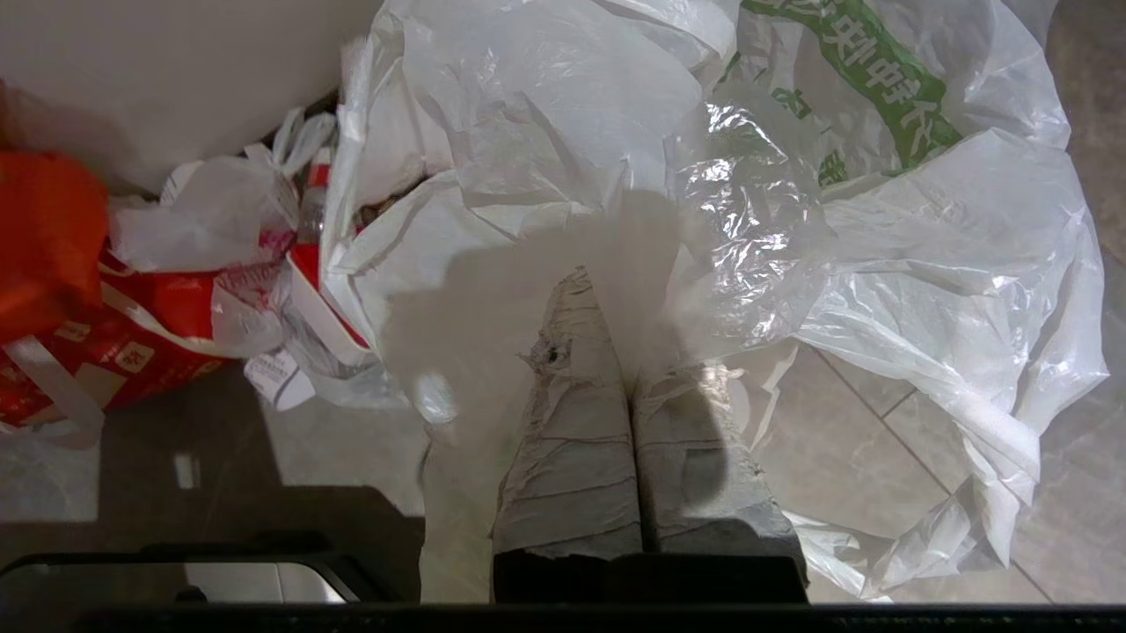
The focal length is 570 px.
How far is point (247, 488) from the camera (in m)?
0.698
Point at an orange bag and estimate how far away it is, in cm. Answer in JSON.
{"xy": [53, 194], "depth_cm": 52.5}
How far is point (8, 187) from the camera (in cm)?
50.4
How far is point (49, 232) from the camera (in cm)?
50.9
